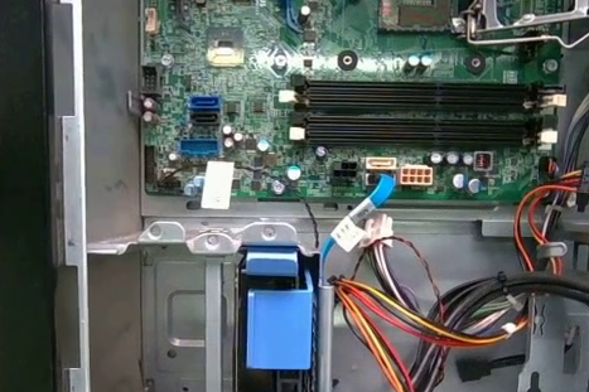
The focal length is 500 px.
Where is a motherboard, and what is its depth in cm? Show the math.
Pixel: (312, 64)
Endpoints: (140, 71), (558, 74)
Size in the image = √((558 − 140)² + (74 − 71)²) = 418 px
Physical size ≈ 24.5 cm
Depth = focal length × physical size / size in the image = 500 × 24.5 / 418 = 29.3 cm
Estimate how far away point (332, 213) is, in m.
0.31
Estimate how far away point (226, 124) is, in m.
0.29
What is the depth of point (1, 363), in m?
0.15
